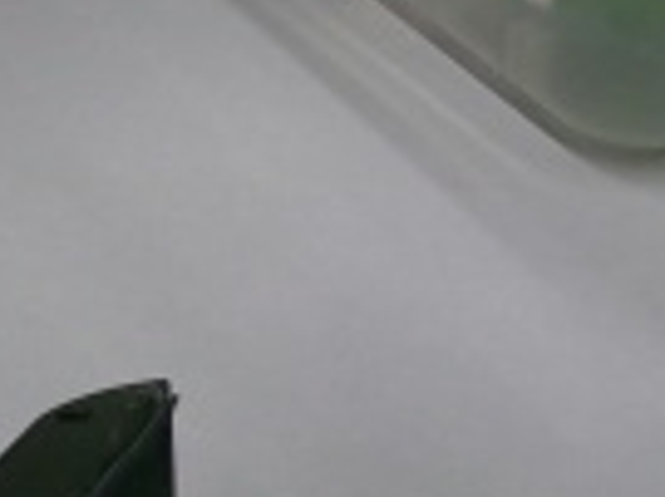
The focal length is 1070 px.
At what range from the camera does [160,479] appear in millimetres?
89

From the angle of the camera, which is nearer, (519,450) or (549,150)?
(519,450)

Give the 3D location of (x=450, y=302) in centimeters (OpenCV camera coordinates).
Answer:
(2.0, 0.9, 17.7)

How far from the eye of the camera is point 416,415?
16.0 centimetres

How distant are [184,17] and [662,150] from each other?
0.10m

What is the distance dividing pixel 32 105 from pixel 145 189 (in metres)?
0.03

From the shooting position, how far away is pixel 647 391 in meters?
0.17

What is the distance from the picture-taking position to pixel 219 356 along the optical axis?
0.17m

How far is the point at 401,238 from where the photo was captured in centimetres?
18.7

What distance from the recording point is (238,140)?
7.99 inches

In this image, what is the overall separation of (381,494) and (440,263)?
0.05 m

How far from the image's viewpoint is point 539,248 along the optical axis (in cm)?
18.7

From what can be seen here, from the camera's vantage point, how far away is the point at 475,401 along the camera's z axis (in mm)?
162

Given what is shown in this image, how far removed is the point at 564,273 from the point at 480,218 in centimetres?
1.8

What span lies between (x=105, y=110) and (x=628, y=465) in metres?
0.12

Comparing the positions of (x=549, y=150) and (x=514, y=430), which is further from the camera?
(x=549, y=150)

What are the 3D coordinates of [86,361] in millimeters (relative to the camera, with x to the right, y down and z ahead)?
(-36, 17, 164)

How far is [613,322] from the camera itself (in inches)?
6.93

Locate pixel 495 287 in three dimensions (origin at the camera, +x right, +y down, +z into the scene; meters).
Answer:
(0.028, 0.007, 0.180)

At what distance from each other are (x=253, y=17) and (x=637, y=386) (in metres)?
0.12
